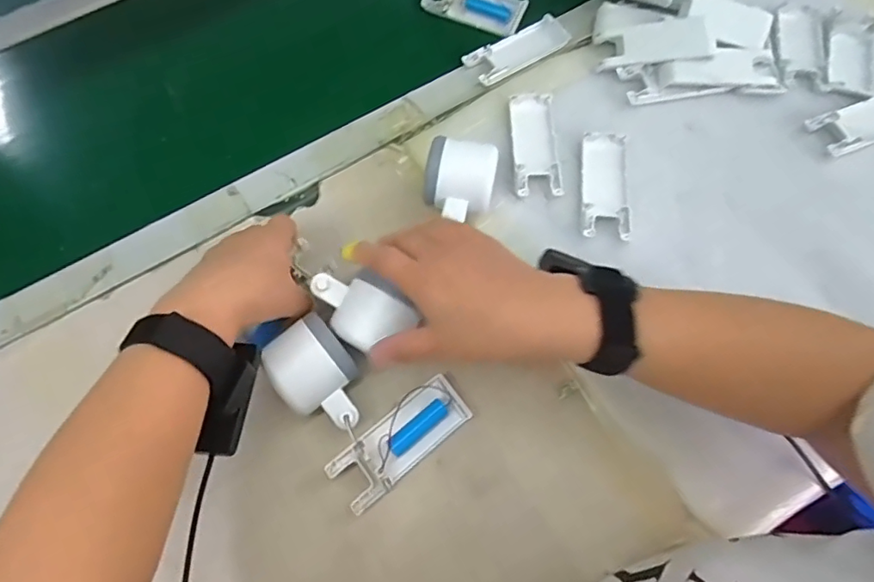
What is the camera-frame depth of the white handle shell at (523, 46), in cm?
54.7
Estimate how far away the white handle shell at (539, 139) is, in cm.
48.3
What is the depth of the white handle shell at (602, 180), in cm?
47.6
